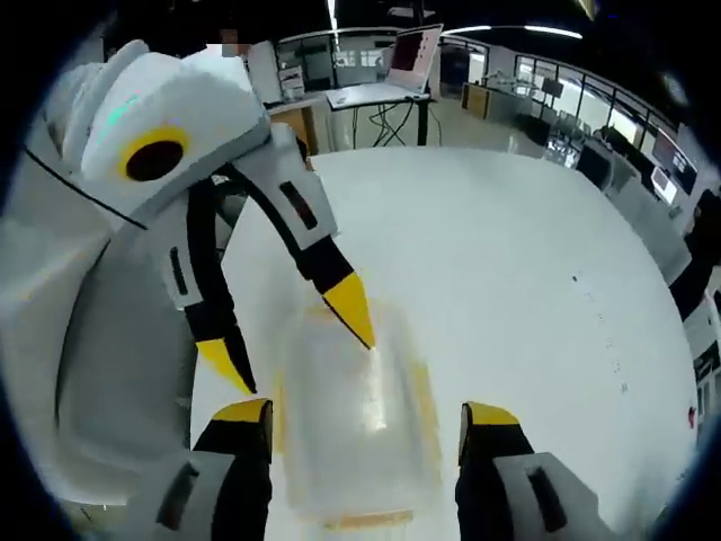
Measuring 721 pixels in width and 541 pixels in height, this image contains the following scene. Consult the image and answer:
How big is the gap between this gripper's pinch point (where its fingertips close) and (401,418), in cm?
10.7

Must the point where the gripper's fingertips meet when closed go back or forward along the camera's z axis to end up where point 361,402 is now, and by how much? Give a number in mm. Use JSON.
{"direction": "forward", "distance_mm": 88}

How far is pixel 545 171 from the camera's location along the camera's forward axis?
19.33 inches

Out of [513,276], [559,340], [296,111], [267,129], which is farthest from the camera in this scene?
[296,111]

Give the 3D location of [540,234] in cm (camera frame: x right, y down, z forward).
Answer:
(32.3, -9.4, 33.2)

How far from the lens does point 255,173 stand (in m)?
0.095

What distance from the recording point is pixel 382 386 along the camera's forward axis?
22.4 centimetres

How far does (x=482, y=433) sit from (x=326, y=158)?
629 millimetres

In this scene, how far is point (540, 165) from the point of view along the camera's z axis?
20.38 inches

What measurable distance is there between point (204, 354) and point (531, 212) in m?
0.539

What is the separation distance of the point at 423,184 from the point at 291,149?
1.302ft

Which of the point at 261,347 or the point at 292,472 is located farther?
the point at 261,347

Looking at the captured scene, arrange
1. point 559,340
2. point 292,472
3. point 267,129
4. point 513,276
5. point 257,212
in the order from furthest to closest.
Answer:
point 257,212 → point 513,276 → point 559,340 → point 292,472 → point 267,129

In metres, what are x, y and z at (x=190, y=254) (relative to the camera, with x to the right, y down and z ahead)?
(-0.094, -0.018, 0.105)

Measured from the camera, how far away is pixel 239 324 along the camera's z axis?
278mm

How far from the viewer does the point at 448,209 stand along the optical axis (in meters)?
0.379

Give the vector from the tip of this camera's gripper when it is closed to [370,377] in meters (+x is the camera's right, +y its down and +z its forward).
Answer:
(-0.002, 0.037, 0.103)

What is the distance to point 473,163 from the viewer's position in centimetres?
48.8

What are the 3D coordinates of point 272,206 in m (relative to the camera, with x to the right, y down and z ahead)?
(-0.042, -0.037, 0.101)

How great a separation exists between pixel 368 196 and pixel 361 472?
1.367 feet

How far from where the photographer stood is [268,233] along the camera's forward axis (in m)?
0.379

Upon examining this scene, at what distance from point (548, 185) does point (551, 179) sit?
6.4cm

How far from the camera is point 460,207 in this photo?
1.245ft

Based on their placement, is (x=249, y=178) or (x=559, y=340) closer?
(x=249, y=178)

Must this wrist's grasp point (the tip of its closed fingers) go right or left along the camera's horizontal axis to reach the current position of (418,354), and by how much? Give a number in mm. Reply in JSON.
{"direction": "right", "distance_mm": 49}

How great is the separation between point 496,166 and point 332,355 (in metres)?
0.593

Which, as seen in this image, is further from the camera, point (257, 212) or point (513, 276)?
point (257, 212)
